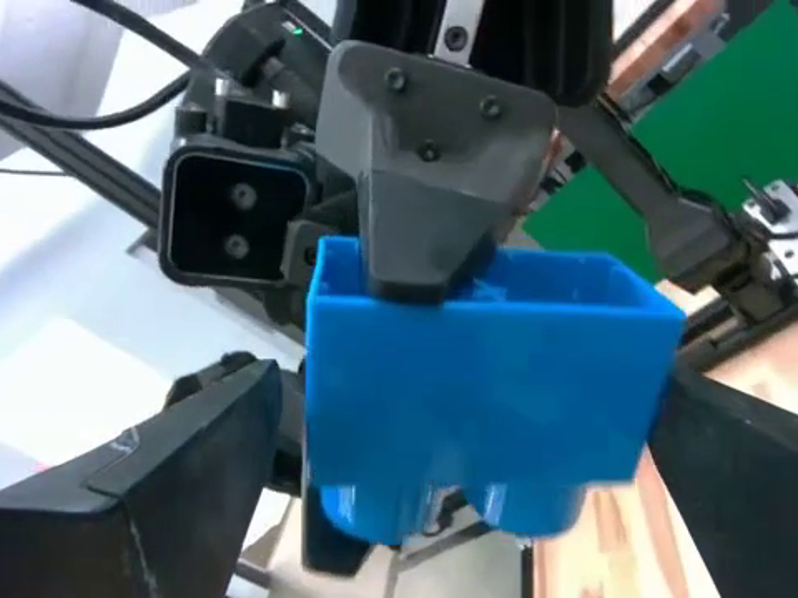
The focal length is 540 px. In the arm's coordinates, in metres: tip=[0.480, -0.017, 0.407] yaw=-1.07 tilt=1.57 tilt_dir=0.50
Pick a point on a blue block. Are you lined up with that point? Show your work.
Blue block: at (491, 391)
Where the gripper would land if lowered straight down: (472, 386)
Offset right in the picture ≈ 0.007 m
Offset up in the picture ≈ -0.015 m
Picture right, in the arm's axes = (cos(yaw), sin(yaw)) = (cos(-1.07), sin(-1.07)) = (0.480, -0.877)
Picture up, in the arm's axes = (-sin(yaw), cos(yaw)) = (0.877, 0.480)
Move = offset right × picture right + offset up × picture up = 0.007 × (0.480, -0.877) + (-0.015) × (0.877, 0.480) = (-0.010, -0.013) m
Goal = tip + move = (0.480, -0.017) + (-0.010, -0.013) = (0.470, -0.030) m
Distance to move = √((-0.010)² + (-0.013)²) = 0.016 m
Lined up (within 0.02 m)? 0.016 < 0.02, so yes
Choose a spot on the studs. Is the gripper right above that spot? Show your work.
Studs: at (381, 512)
Where the gripper would land if lowered straight down: (472, 386)
Offset right in the picture ≈ -0.026 m
Offset up in the picture ≈ -0.016 m
Picture right, in the arm's axes = (cos(yaw), sin(yaw)) = (cos(-1.07), sin(-1.07)) = (0.480, -0.877)
Picture up, in the arm's axes = (-sin(yaw), cos(yaw)) = (0.877, 0.480)
Move = offset right × picture right + offset up × picture up = -0.026 × (0.480, -0.877) + (-0.016) × (0.877, 0.480) = (-0.027, 0.015) m
Goal = tip + move = (0.480, -0.017) + (-0.027, 0.015) = (0.453, -0.002) m
Distance to move = √((-0.027)² + 0.015²) = 0.031 m
Lined up (within 0.02 m)? 0.031 ≥ 0.02, so no
